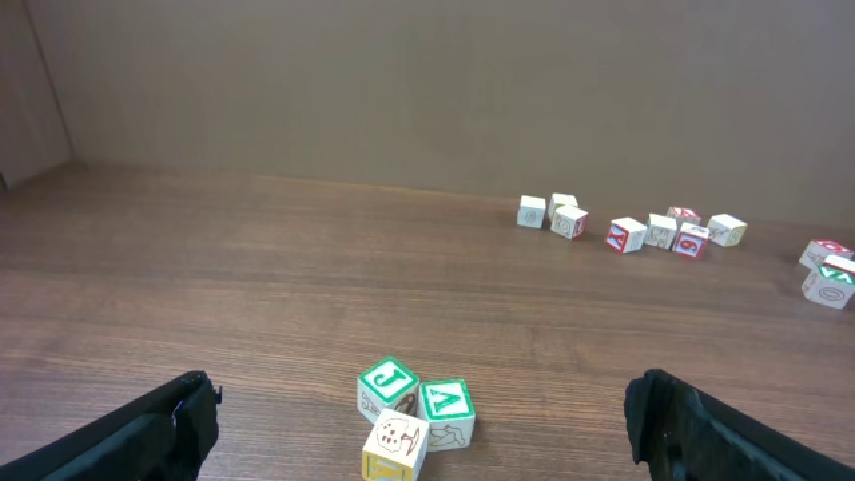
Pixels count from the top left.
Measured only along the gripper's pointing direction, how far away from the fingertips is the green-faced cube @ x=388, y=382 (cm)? 14 cm
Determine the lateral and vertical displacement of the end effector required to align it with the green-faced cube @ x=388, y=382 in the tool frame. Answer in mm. 25 mm left and 130 mm down
